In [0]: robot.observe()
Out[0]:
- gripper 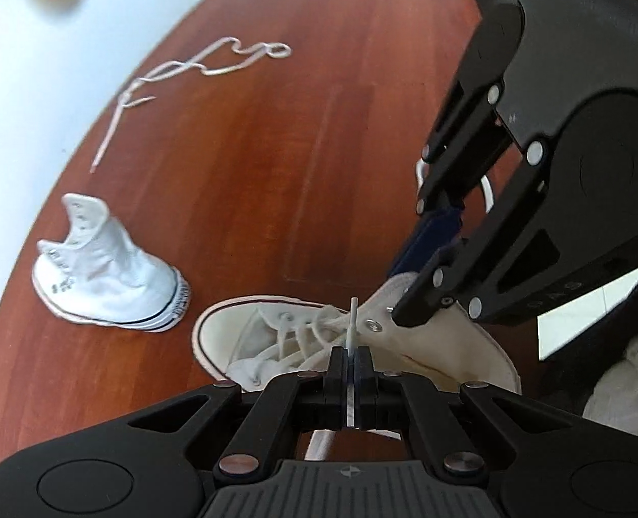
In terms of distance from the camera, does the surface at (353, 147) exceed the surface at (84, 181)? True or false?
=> false
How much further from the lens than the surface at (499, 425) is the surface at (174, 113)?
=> 47.2 centimeters, approximately.
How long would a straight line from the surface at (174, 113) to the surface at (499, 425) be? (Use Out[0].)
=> Roughly 60.8 centimeters in a straight line.
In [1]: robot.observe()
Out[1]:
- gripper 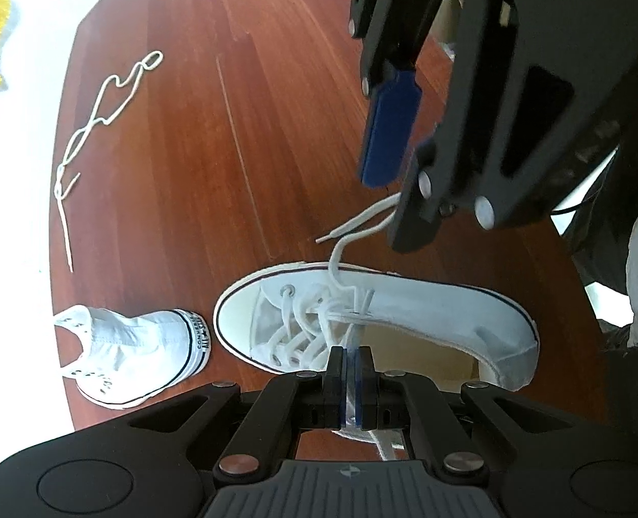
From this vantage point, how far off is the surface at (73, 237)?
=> Depth: 54.9 centimeters.
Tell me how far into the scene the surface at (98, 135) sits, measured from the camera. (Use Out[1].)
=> Its depth is about 56.4 centimeters.
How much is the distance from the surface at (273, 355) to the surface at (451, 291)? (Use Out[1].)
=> It's about 13.2 centimeters.
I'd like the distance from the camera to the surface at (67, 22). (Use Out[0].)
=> Somewhere near 48.7 centimeters.
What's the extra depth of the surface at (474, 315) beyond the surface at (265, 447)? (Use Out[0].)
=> It's 5.1 centimeters farther away.
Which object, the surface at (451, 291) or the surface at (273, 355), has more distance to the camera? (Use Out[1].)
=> The surface at (273, 355), by depth.
